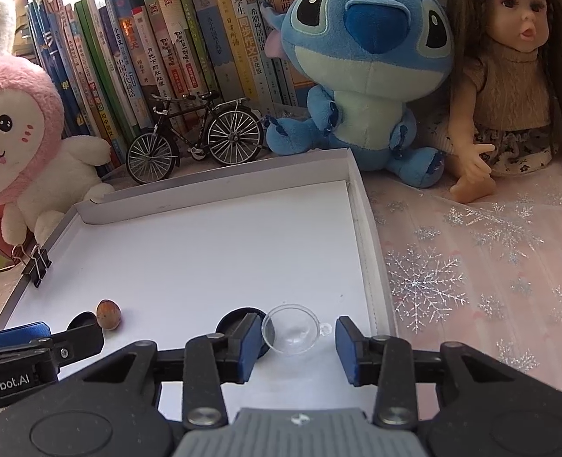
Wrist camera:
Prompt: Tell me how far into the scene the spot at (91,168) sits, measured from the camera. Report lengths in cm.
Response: approximately 34.4 cm

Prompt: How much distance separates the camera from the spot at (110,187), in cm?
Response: approximately 34.1 cm

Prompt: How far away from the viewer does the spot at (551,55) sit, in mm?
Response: approximately 193 mm

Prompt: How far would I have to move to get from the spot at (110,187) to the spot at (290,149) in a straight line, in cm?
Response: approximately 21.7 cm

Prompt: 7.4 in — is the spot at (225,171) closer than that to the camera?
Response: no

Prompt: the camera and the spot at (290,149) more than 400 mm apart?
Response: no

